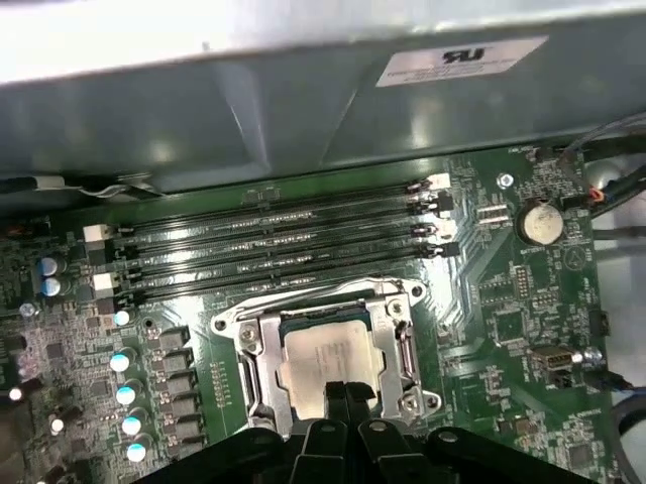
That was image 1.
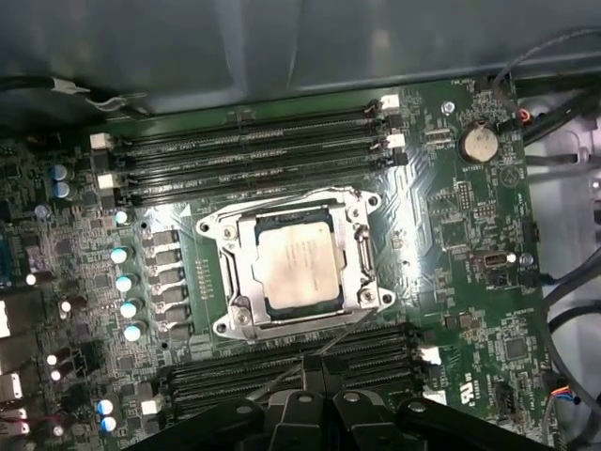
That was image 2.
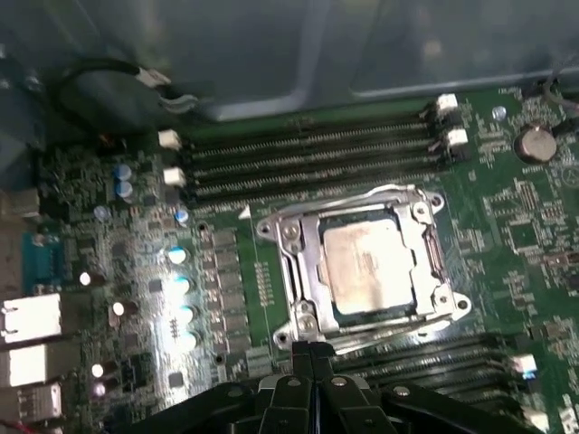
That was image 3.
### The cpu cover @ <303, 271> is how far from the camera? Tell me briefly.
179mm, roughly.

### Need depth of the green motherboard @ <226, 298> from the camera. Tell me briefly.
About 173mm from the camera.

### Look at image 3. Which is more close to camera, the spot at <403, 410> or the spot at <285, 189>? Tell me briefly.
Should be the spot at <403, 410>.

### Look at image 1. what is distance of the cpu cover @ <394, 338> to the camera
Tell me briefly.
It's about 187mm away.

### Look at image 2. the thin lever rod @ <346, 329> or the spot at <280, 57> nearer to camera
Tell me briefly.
Going with the spot at <280, 57>.

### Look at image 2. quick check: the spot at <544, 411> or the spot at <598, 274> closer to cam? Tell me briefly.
The spot at <598, 274>, it seems.

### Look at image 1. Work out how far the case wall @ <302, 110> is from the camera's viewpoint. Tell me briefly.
Around 92mm.

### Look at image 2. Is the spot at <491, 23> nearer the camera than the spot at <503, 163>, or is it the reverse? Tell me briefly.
Closer: the spot at <491, 23>

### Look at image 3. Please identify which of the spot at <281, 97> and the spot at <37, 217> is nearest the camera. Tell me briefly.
The spot at <37, 217>.

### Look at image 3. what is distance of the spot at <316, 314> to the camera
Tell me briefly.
I'd estimate 176mm.

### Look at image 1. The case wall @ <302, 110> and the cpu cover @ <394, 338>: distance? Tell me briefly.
Estimated: 127mm.

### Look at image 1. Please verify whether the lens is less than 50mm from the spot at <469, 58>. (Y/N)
N

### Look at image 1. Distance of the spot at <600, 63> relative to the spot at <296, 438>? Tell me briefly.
About 121mm.

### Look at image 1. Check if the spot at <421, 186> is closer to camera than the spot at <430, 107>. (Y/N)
N

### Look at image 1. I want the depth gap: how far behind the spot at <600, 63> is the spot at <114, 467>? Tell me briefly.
by 90mm

